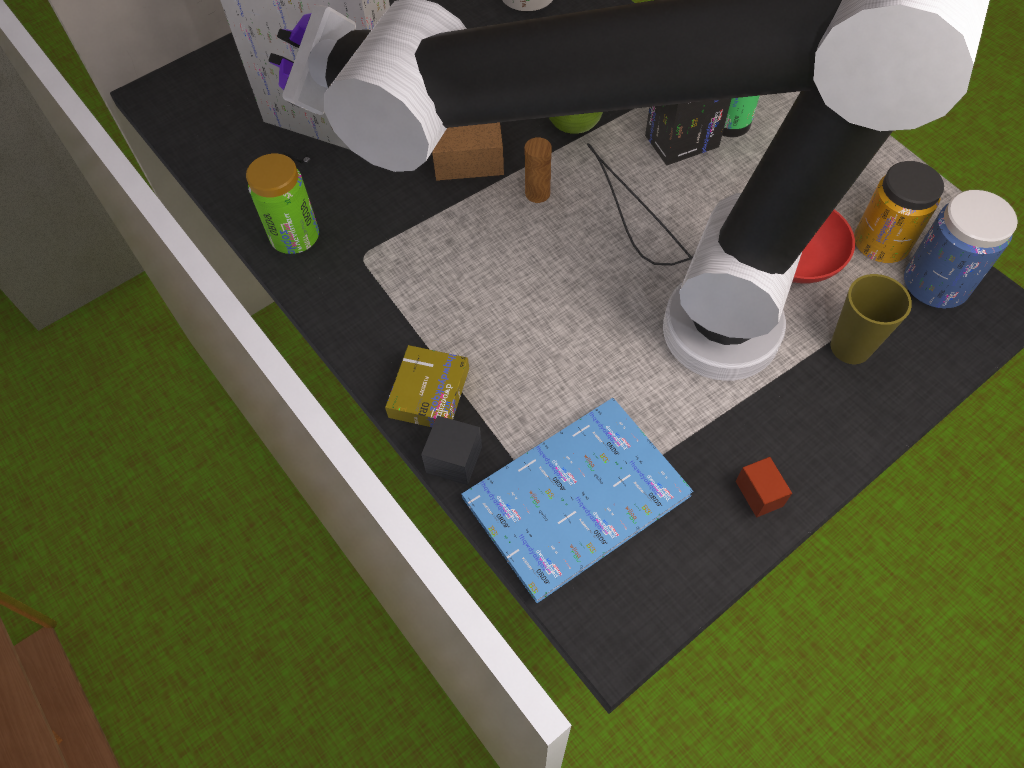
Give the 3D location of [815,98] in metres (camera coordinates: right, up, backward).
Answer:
(0.241, 0.227, -0.692)

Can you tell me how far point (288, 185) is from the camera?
1016 millimetres

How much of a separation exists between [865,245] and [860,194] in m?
0.104

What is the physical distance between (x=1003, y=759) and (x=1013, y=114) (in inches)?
57.58

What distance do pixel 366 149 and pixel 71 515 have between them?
1.138 meters

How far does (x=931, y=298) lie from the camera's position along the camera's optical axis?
1.034 metres

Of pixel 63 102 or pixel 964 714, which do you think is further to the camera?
pixel 964 714

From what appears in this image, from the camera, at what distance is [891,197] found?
1.001 m

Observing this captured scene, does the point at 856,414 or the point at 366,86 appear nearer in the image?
the point at 366,86

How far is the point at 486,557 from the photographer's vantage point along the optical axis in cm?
91.3

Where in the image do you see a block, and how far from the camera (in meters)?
(763, 487), 0.901 meters

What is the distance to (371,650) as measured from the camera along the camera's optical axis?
147.1cm

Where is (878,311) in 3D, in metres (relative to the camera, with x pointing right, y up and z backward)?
(0.417, 0.082, -0.990)

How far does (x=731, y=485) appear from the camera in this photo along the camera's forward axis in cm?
94.5

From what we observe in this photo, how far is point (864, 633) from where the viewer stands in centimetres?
146.7

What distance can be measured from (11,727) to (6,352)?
0.850 meters

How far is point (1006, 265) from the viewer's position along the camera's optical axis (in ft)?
6.025

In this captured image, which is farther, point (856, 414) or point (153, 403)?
point (153, 403)
